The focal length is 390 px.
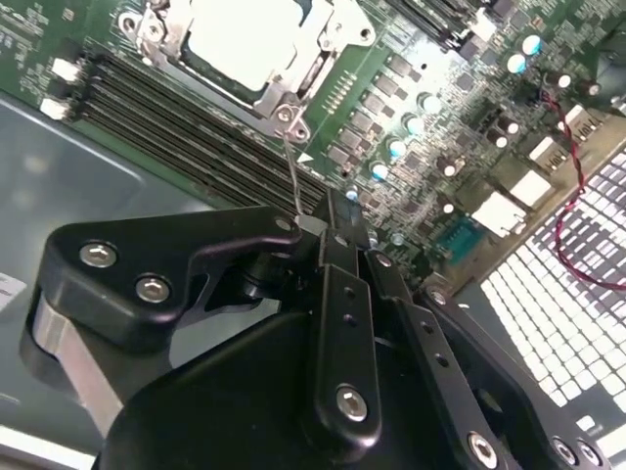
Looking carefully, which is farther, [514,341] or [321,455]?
[514,341]

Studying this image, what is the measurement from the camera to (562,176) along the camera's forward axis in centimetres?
19.0

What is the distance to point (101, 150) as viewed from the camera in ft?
0.680

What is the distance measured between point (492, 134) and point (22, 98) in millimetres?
244

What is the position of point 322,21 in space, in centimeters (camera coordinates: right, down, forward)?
(0.5, -9.6, 17.4)

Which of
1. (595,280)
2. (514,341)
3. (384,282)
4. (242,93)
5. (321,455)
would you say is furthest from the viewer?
(242,93)

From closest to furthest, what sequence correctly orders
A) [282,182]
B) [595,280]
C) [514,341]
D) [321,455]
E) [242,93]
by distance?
[321,455]
[595,280]
[514,341]
[242,93]
[282,182]

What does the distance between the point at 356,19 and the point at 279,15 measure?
36mm

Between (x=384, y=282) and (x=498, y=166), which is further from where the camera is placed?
(x=498, y=166)

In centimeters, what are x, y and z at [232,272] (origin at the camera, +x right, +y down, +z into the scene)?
(-2.2, 1.1, 10.9)

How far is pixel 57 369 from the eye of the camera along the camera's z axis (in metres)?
0.075

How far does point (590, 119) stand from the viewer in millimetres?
185

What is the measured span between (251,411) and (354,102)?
169mm

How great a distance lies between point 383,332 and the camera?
0.100 m

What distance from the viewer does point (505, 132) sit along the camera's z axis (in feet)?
0.636

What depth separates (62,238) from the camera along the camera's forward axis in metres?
0.070

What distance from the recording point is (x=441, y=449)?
6.5 cm

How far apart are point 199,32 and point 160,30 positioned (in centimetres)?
1.8

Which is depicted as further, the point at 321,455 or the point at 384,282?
the point at 384,282

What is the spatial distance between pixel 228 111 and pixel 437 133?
11.1 cm

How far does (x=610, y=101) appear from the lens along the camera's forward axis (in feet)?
0.600

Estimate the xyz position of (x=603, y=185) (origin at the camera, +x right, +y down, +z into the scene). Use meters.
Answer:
(0.129, -0.021, 0.168)

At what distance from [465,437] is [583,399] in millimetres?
102
